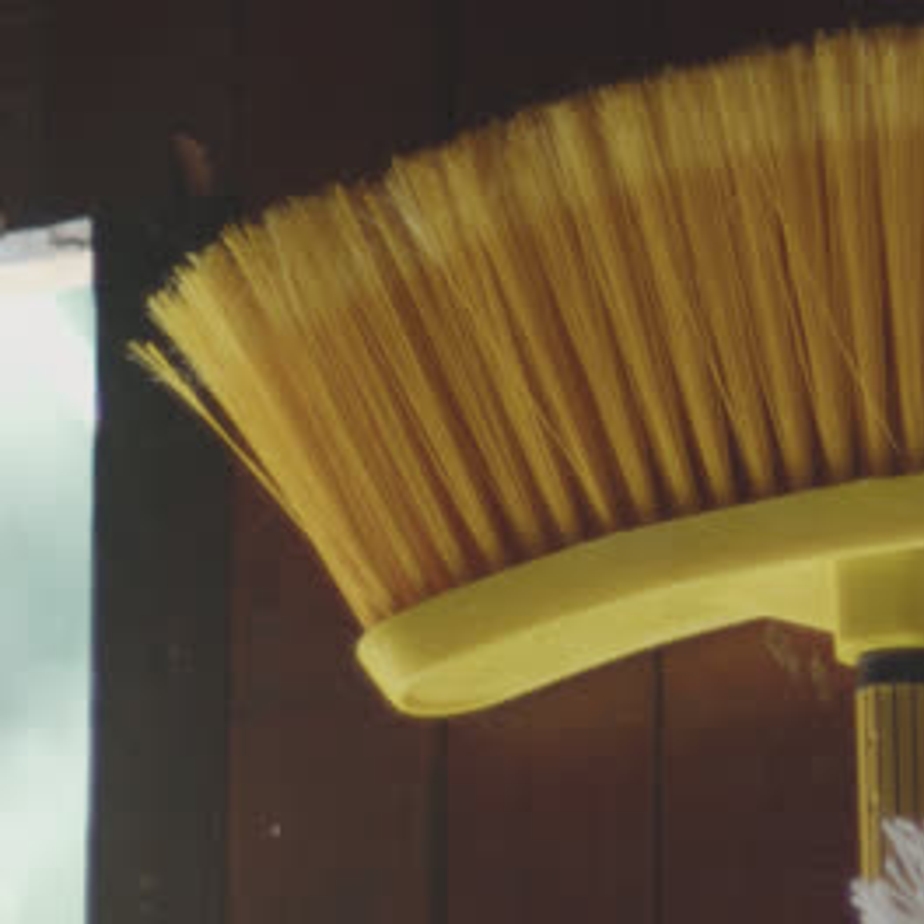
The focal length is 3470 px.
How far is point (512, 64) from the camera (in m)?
1.072
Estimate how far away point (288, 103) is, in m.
1.111
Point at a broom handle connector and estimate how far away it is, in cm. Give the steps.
Position in the image: (897, 747)
Opposite edges: (876, 876), (908, 652)
Apparent size = √((908 - 876)² + (876 - 652)²) = 226 px
Real size ≈ 5.8 cm
Distance = focal length × real size / apparent size = 3470 × 5.8 / 226 = 89.1 cm
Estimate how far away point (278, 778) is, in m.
1.044
